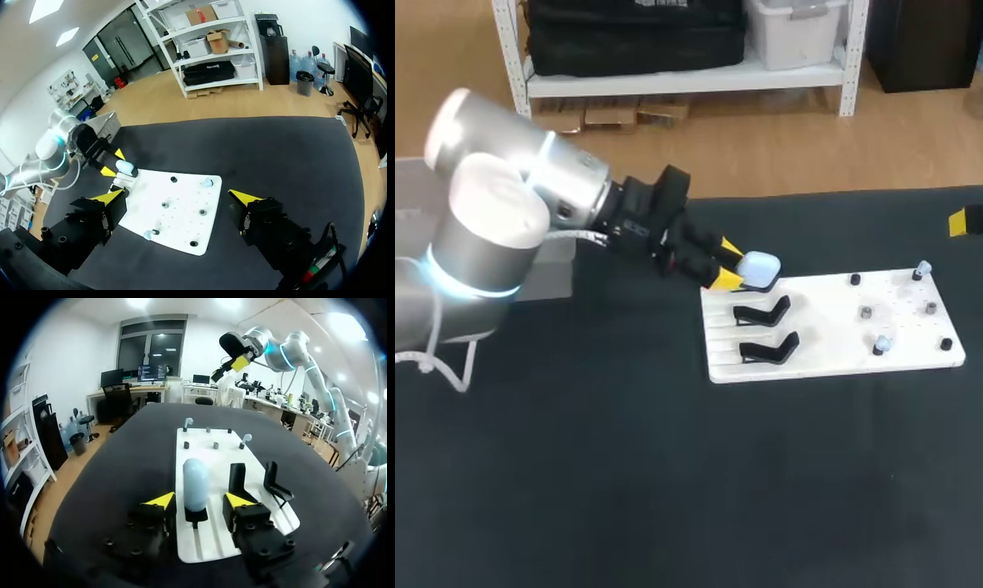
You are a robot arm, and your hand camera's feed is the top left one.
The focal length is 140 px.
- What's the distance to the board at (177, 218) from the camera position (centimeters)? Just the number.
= 24
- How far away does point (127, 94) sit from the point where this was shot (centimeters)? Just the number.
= 332
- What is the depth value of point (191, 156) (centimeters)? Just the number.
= 34
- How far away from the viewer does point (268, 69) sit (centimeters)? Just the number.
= 154
